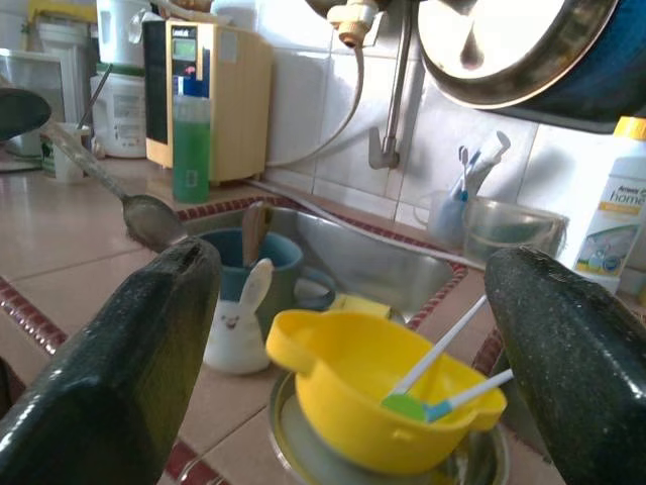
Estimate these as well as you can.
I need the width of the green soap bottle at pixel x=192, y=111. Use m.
0.058 m
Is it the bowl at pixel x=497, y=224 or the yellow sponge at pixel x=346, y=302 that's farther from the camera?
the yellow sponge
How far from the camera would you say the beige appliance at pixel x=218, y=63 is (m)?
0.690 m
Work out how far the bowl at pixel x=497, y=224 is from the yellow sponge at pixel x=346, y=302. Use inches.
10.9 in
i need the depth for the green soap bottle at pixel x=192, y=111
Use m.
0.637 m
